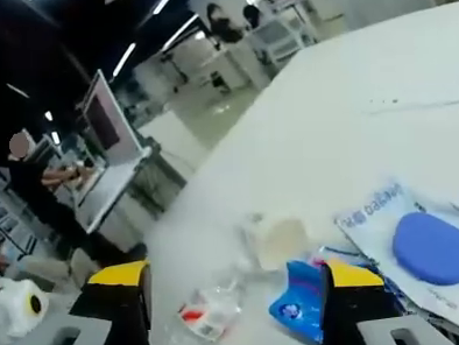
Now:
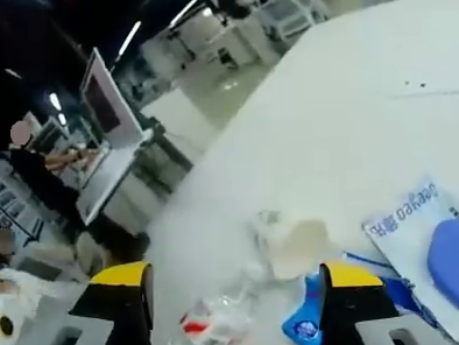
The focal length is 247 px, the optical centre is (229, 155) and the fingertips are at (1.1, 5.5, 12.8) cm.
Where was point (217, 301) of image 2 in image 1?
[211, 290]
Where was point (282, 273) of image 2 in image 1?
[267, 264]
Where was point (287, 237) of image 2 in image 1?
[270, 232]
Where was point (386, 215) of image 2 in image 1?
[355, 210]
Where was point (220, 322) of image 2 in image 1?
[215, 310]
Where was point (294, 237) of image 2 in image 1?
[275, 232]
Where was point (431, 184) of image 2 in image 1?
[396, 184]
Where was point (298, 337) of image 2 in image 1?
[284, 318]
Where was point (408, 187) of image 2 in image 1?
[375, 187]
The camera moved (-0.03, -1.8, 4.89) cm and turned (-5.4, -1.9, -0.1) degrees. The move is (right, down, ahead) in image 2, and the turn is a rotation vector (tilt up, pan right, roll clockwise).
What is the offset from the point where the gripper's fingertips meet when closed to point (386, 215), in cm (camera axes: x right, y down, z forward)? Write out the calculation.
Same point in image 1: (355, 210)
Lens distortion: too large to triangulate
Depth ~ 19.4 cm
Right of the camera ~ 14.8 cm
Down from the camera ~ 5.7 cm
Offset = (right, down, depth) - fingertips = (14.8, 5.7, 19.4) - (1.1, 5.5, 12.8) = (13.7, 0.2, 6.6) cm
If I closed now, would that point be between the fingertips? no
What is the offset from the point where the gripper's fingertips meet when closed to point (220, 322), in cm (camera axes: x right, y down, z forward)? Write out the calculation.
Same point in image 1: (215, 310)
Lens distortion: too large to triangulate
Depth ~ 21.0 cm
Right of the camera ~ -0.9 cm
Down from the camera ~ 17.1 cm
Offset = (right, down, depth) - fingertips = (-0.9, 17.1, 21.0) - (1.1, 5.5, 12.8) = (-2.0, 11.6, 8.2) cm
If I closed now, would that point be between the fingertips? no
